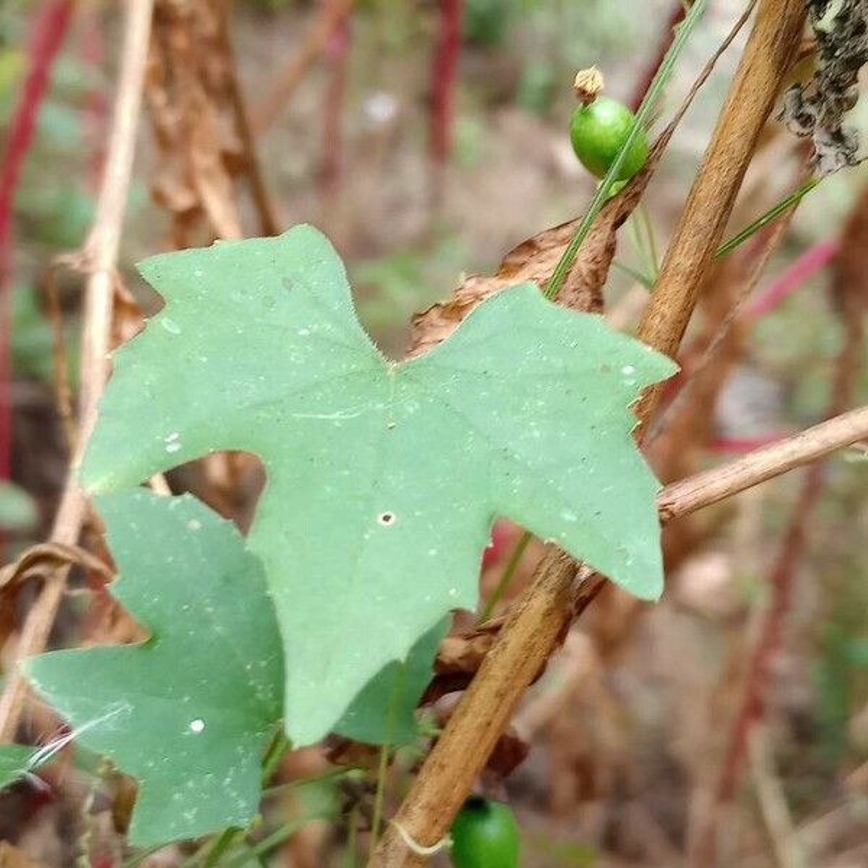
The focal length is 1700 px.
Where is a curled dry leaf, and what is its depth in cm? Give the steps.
Location: (541, 266)
Opposite edges: (408, 350), (669, 136)
Span in pixels = sqrt((669 - 408)**2 + (350 - 136)**2) = 338 px
True span ~ 3.7 cm
Distance = focal length * true span / span in pixels = 1700 * 3.7 / 338 = 18.6 cm
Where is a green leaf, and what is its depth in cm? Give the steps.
Location: (382, 447)
Opposite edges: (113, 382), (656, 512)
Span in pixels = sqrt((656 - 113)**2 + (512 - 382)**2) = 558 px
True span ~ 5.2 cm
Distance = focal length * true span / span in pixels = 1700 * 5.2 / 558 = 15.8 cm
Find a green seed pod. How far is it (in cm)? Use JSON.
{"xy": [606, 138], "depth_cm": 18.1}
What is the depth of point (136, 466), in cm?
15.6
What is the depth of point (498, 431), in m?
0.161
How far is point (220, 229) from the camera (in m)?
0.270
